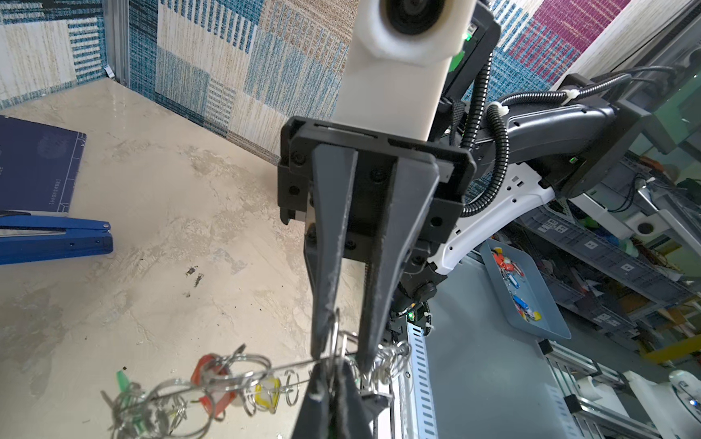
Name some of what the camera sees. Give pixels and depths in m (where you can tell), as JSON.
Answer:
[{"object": "split ring", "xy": [335, 331]}, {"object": "blue stapler", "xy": [42, 236], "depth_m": 0.308}]

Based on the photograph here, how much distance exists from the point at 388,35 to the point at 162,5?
72.9 centimetres

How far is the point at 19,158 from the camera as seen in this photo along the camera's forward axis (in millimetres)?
366

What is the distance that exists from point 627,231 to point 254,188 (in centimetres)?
84.9

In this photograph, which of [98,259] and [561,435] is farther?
[561,435]

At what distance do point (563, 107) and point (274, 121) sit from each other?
588 mm

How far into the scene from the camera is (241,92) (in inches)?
25.93

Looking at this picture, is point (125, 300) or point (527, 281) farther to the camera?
point (527, 281)

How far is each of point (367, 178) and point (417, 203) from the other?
3.2 centimetres

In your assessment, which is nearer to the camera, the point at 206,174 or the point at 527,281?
the point at 206,174

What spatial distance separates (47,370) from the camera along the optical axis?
26.1 cm

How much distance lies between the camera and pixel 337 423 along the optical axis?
6.7 centimetres

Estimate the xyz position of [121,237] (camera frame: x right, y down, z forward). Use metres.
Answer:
(-0.348, 0.025, 0.385)

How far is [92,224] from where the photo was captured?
348 millimetres

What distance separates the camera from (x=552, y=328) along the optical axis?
0.78 meters

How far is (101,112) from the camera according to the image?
1.699ft

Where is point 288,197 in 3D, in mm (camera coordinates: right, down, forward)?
(-39, -13, 164)

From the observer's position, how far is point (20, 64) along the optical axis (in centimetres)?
43.7
